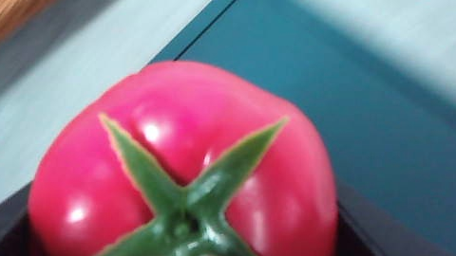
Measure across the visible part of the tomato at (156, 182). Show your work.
Real size ~ 6.2 cm
Edges: (33, 182), (333, 182)
Size in pixels = 333 - 33 = 300 px
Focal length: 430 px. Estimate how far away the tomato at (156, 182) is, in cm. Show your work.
Depth = focal length * real size / size in pixels = 430 * 6.2 / 300 = 8.9 cm
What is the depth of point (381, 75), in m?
0.294
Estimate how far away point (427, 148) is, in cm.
27.0
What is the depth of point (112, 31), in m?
0.315
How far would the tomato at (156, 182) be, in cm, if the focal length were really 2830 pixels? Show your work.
Depth = focal length * real size / size in pixels = 2830 * 6.2 / 300 = 58.5 cm
